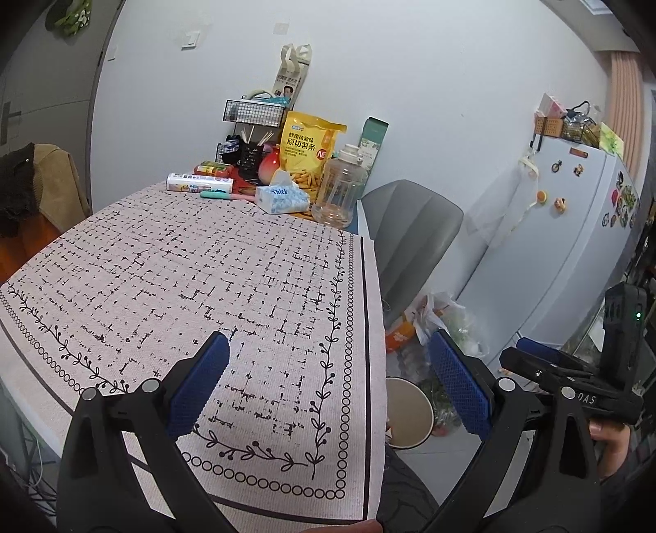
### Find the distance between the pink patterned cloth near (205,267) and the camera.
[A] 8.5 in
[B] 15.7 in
[B] 15.7 in

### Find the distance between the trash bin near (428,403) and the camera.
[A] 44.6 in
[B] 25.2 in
[B] 25.2 in

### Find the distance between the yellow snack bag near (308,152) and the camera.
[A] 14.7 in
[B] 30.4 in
[B] 30.4 in

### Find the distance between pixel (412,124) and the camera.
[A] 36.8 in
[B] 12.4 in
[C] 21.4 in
[A] 36.8 in

